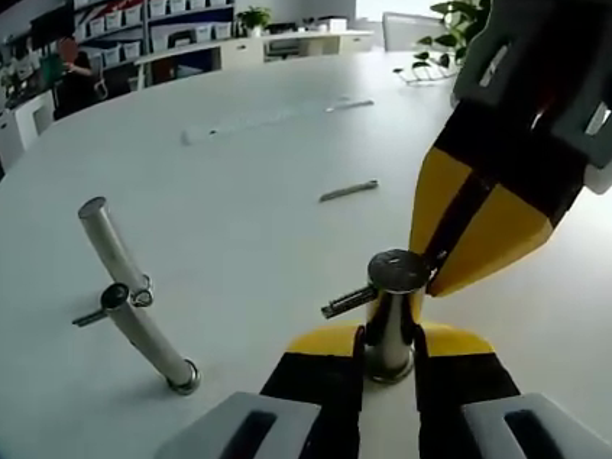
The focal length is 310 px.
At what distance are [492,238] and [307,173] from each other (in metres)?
0.215

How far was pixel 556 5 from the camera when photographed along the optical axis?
0.061 m

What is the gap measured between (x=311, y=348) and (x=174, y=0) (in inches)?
208.35

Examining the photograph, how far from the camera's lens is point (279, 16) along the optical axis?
4333 mm

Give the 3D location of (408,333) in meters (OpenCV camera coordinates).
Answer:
(0.036, 0.040, 0.106)

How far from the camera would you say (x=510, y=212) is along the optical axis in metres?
0.076

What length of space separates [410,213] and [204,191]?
0.179 meters

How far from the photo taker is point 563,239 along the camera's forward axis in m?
0.172

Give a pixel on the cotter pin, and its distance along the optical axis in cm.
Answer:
[349, 303], 9.6 cm

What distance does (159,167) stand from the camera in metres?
0.321

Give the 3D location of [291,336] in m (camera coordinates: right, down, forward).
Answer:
(-0.009, 0.054, 0.151)

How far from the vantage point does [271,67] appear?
822 millimetres

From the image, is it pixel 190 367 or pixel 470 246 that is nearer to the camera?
pixel 470 246

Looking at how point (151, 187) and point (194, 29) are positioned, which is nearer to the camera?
point (151, 187)

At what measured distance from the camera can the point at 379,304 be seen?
0.097 metres

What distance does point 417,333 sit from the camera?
0.333 ft

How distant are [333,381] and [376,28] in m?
4.182

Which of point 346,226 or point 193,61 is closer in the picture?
point 346,226
